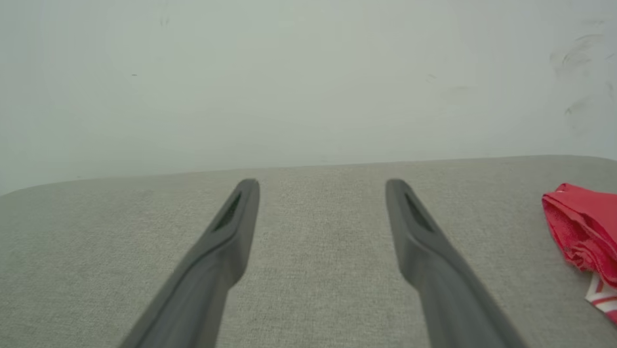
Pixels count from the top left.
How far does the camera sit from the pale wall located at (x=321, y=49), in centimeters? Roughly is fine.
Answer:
59 centimeters
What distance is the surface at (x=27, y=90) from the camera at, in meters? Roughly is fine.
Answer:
0.75 meters
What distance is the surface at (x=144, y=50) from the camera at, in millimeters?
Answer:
653 millimeters
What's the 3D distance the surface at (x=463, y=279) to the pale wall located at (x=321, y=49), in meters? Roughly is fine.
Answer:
0.58 meters
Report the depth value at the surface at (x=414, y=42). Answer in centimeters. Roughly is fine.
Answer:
56 centimeters
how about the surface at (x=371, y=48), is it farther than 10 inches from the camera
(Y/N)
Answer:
Y
